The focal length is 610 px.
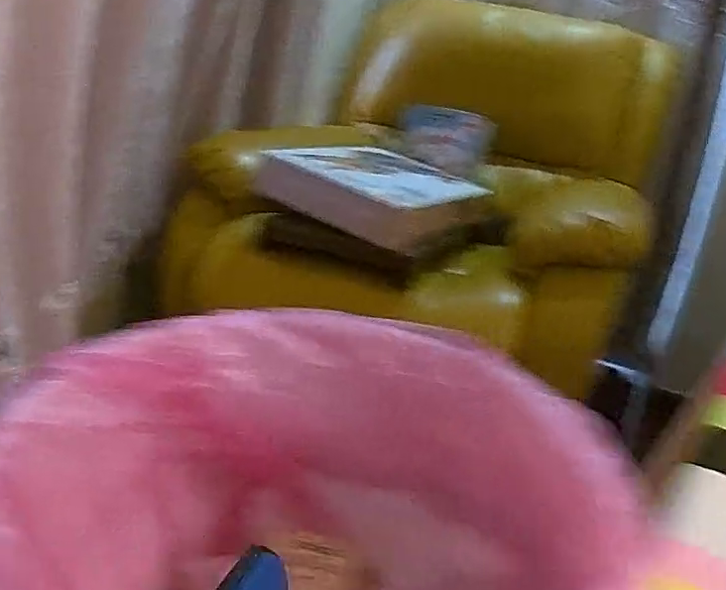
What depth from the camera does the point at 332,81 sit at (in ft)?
5.432

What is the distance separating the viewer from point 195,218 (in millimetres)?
1179

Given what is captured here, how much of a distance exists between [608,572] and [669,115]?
1675 mm

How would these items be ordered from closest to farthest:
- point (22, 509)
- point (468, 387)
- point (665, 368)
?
point (22, 509) → point (468, 387) → point (665, 368)

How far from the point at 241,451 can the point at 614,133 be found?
133.1 cm

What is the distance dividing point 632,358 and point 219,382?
68.25 inches

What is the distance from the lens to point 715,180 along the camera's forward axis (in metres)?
1.382

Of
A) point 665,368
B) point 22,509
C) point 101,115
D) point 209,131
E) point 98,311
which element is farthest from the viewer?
point 665,368

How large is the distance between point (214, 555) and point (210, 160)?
97.9cm

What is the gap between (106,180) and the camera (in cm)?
112.6

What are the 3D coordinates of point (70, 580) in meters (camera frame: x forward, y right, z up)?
(0.224, -0.135, -0.113)

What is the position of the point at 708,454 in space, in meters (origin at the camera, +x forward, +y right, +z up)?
(0.273, 0.178, -0.081)

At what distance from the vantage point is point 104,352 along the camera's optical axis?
257 millimetres

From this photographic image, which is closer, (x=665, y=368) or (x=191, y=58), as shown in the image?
(x=191, y=58)

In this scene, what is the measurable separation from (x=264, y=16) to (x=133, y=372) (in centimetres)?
131.9

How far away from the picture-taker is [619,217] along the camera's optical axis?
3.062 ft

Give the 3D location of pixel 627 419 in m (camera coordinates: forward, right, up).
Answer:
(1.677, 0.785, -0.369)

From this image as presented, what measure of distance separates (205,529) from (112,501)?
69 millimetres

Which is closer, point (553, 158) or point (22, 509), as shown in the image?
point (22, 509)

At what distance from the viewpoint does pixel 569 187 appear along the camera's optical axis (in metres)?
1.092

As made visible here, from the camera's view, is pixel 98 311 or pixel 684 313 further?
pixel 684 313

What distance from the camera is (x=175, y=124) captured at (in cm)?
127.0

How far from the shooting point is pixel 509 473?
0.229 meters
